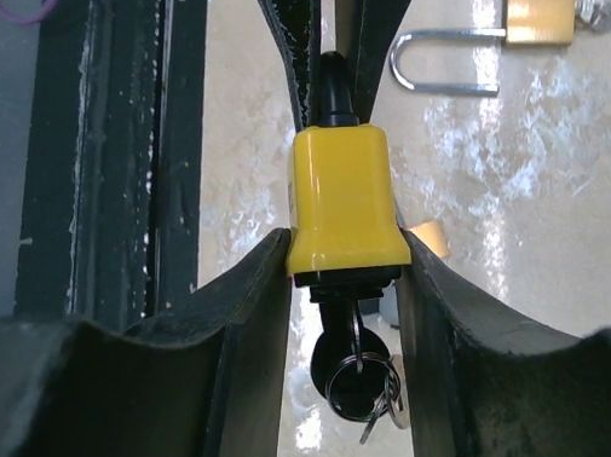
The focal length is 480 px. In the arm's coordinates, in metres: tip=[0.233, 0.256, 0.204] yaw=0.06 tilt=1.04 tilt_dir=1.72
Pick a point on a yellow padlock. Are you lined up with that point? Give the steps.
Yellow padlock: at (346, 197)
Where the gripper would land if lowered straight down: (345, 239)
Gap right in the image ≈ 0.008 m
Gap up in the image ≈ 0.009 m
Image right, in the arm's axes = (cos(yaw), sin(yaw)) = (cos(0.06), sin(0.06)) = (0.998, 0.060)
Image up, in the arm's axes = (-sin(yaw), cos(yaw)) = (-0.060, 0.998)
Move = gap right · image right + gap up · image up = 0.008 · (0.998, 0.060) + 0.009 · (-0.060, 0.998) = (0.007, 0.009) m
Target = tip + move = (0.233, 0.256) + (0.007, 0.009) = (0.240, 0.265) m
Distance to move = √(0.007² + 0.009²) = 0.011 m
Lined up (within 0.02 m)? 0.011 < 0.02, so yes
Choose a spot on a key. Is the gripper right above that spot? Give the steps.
Key: at (352, 365)
Where the gripper would land if lowered straight down: (345, 239)
Gap right in the image ≈ 0.006 m
Gap up in the image ≈ -0.033 m
Image right, in the arm's axes = (cos(yaw), sin(yaw)) = (cos(0.06), sin(0.06)) = (0.998, 0.060)
Image up, in the arm's axes = (-sin(yaw), cos(yaw)) = (-0.060, 0.998)
Move = gap right · image right + gap up · image up = 0.006 · (0.998, 0.060) + (-0.033) · (-0.060, 0.998) = (0.008, -0.033) m
Target = tip + move = (0.233, 0.256) + (0.008, -0.033) = (0.241, 0.223) m
Distance to move = √(0.008² + (-0.033)²) = 0.034 m
Lined up (within 0.02 m)? 0.034 ≥ 0.02, so no
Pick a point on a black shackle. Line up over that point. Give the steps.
Black shackle: at (334, 94)
Where the gripper would land if lowered straight down: (345, 239)
Gap right in the image ≈ 0.002 m
Gap up in the image ≈ 0.037 m
Image right, in the arm's axes = (cos(yaw), sin(yaw)) = (cos(0.06), sin(0.06)) = (0.998, 0.060)
Image up, in the arm's axes = (-sin(yaw), cos(yaw)) = (-0.060, 0.998)
Move = gap right · image right + gap up · image up = 0.002 · (0.998, 0.060) + 0.037 · (-0.060, 0.998) = (0.000, 0.037) m
Target = tip + move = (0.233, 0.256) + (0.000, 0.037) = (0.233, 0.293) m
Distance to move = √(0.000² + 0.037²) = 0.037 m
Lined up to begin with (within 0.02 m)? 0.037 ≥ 0.02, so no
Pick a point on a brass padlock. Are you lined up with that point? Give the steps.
Brass padlock: at (540, 3)
Where the gripper would land if lowered straight down: (345, 239)
Gap right in the image ≈ 0.109 m
Gap up in the image ≈ 0.167 m
Image right, in the arm's axes = (cos(yaw), sin(yaw)) = (cos(0.06), sin(0.06)) = (0.998, 0.060)
Image up, in the arm's axes = (-sin(yaw), cos(yaw)) = (-0.060, 0.998)
Move = gap right · image right + gap up · image up = 0.109 · (0.998, 0.060) + 0.167 · (-0.060, 0.998) = (0.099, 0.173) m
Target = tip + move = (0.233, 0.256) + (0.099, 0.173) = (0.332, 0.429) m
Distance to move = √(0.099² + 0.173²) = 0.199 m
Lined up (within 0.02 m)? 0.199 ≥ 0.02, so no
